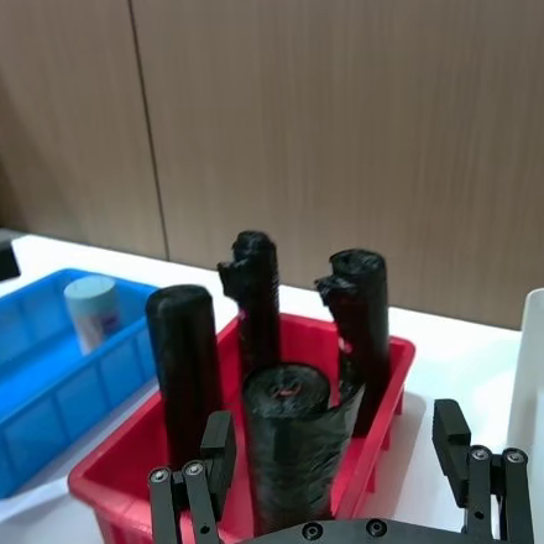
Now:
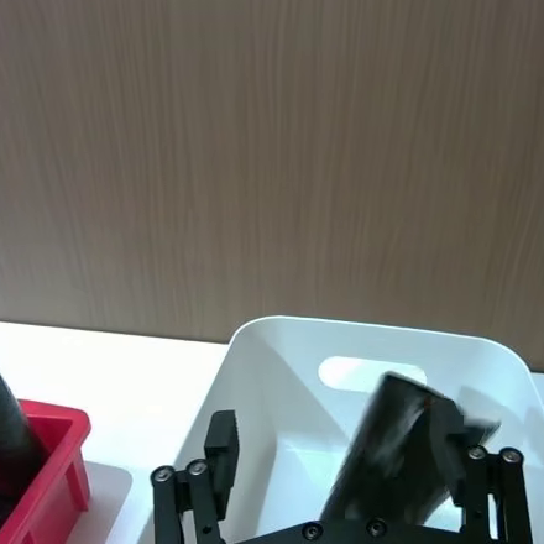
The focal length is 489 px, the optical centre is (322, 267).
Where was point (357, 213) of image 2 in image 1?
out of view
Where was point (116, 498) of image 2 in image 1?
[417, 415]
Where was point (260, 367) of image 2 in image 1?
[536, 328]
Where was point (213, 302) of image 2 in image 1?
[468, 287]
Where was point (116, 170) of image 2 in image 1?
[411, 177]
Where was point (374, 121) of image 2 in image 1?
out of view
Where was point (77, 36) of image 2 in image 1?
[402, 79]
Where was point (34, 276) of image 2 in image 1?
[327, 257]
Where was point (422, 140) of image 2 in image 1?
out of view
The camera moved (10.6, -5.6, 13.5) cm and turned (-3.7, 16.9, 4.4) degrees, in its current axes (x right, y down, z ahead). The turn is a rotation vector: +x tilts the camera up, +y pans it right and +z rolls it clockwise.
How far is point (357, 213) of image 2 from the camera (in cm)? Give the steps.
In image 1: out of view, so can't triangulate
Depth ≈ 42.7 cm
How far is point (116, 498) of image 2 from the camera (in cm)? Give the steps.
In image 1: (417, 415)
Lens distortion: small
Without the rotation = (417, 415) rotated by (3.7, -16.9, -4.4) degrees = (281, 377)
Disparity in x = 281 − 116 = 165 px
Pixels from centre = 281 − 322 = -41 px
Depth = (focal length × move right − pixels from centre × move ahead) / disparity = (489 × 10.6 − (-41) × 13.5) / 165 = (5183.4 − (-553.5)) / 165 = 5736.9 / 165 = 34.8 cm
